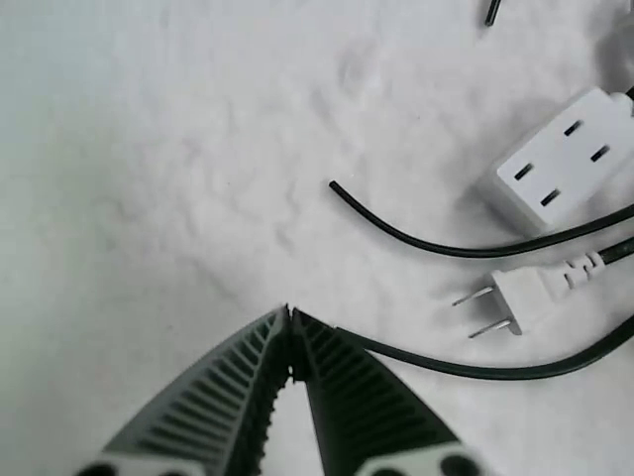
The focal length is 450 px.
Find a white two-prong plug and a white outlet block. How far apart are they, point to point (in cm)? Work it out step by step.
White two-prong plug: pixel (527, 292), depth ≈ 13.6 cm
White outlet block: pixel (565, 163), depth ≈ 13.6 cm
Difference across the image ≈ 4.0 cm
Depth difference = 13.6 − 13.6 = 0.0 cm
Distance = √(difference across the image² + depth difference²) = √(4.0² + 0.0²) = 4.0 cm
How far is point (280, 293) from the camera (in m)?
0.161
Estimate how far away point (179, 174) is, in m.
0.170
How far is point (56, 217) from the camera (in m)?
0.178
